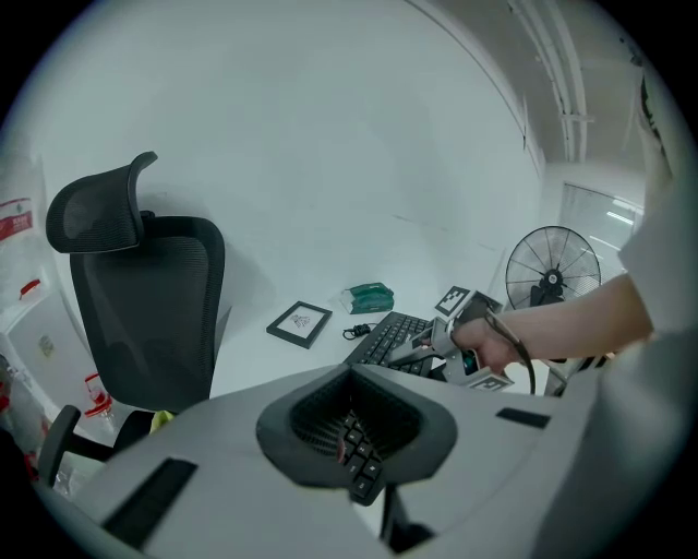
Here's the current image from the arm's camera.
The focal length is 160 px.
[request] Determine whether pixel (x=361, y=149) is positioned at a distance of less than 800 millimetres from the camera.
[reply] yes
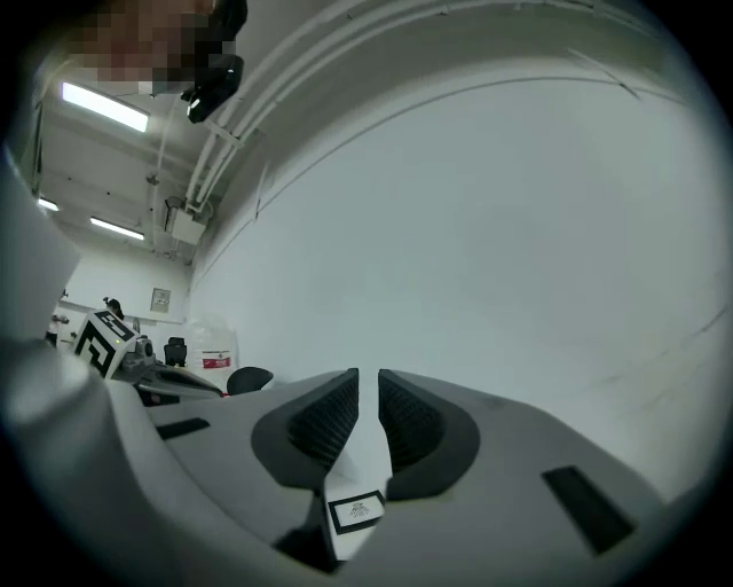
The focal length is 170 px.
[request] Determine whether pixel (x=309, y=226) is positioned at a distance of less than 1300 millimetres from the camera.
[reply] yes
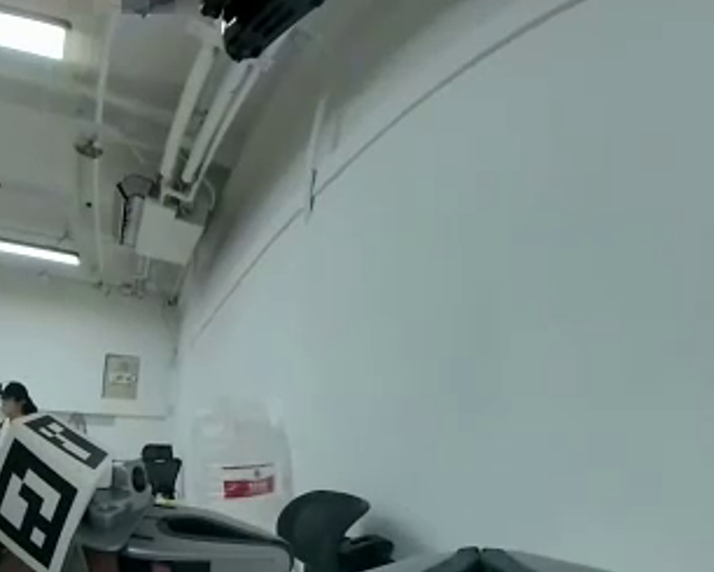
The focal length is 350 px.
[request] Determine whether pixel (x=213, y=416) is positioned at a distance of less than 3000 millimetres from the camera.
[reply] yes
